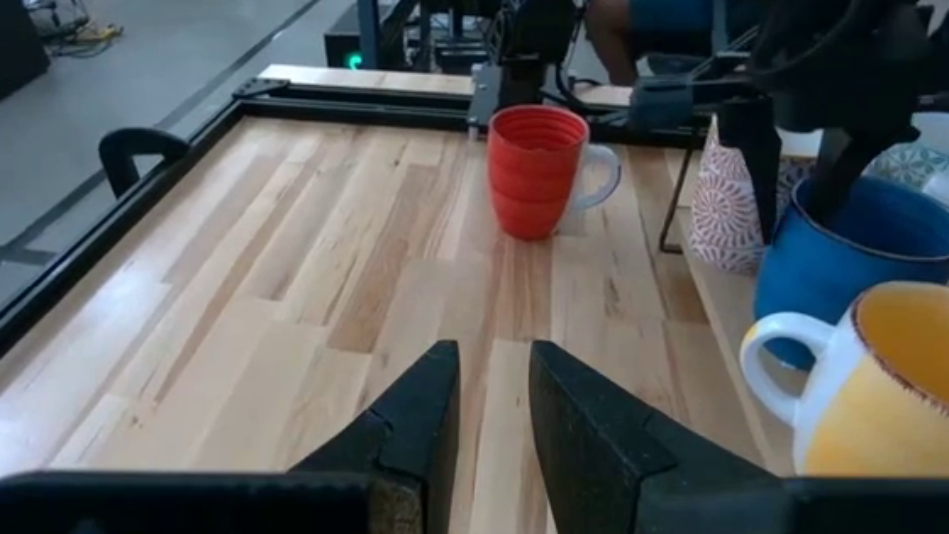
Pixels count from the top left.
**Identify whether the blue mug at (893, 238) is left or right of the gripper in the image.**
Right.

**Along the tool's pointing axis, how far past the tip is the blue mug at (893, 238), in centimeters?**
Approx. 21.1 centimeters.

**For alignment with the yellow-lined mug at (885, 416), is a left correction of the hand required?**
No.

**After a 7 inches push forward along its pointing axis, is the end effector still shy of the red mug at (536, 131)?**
Yes.

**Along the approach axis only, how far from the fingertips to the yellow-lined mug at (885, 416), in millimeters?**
Approx. 91 millimeters.

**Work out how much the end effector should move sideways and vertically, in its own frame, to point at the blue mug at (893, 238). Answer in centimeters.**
Right by 24.9 centimeters, down by 3.5 centimeters.

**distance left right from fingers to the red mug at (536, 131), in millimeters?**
Right by 66 millimeters.

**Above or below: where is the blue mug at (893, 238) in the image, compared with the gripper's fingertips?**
Above.

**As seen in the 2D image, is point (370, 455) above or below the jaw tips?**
Below.

